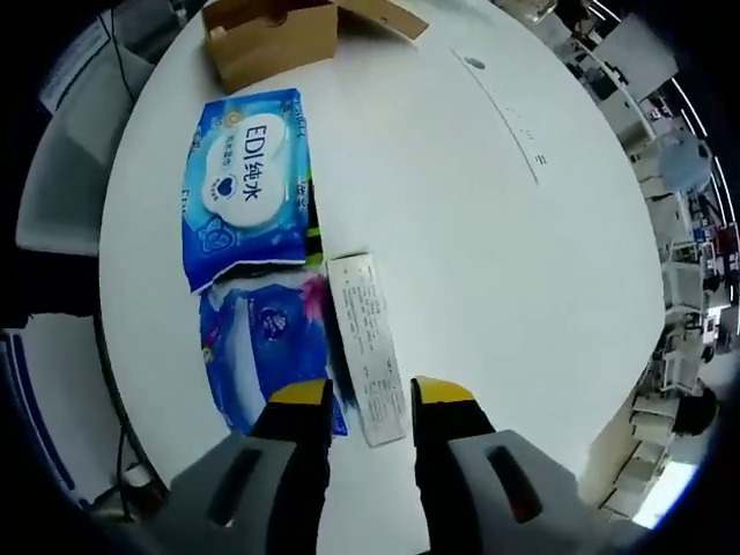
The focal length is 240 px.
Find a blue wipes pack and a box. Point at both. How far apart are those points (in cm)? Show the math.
Blue wipes pack: at (248, 170), depth ≈ 16.1 cm
Box: at (359, 300), depth ≈ 13.1 cm
Difference across the image ≈ 13.1 cm
Depth difference = 16.1 − 13.1 = 3.0 cm
Distance = √(difference across the image² + depth difference²) = √(13.1² + 3.0²) = 13.4 cm
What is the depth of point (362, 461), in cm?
17.3
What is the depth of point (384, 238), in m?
0.203
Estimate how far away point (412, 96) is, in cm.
23.4
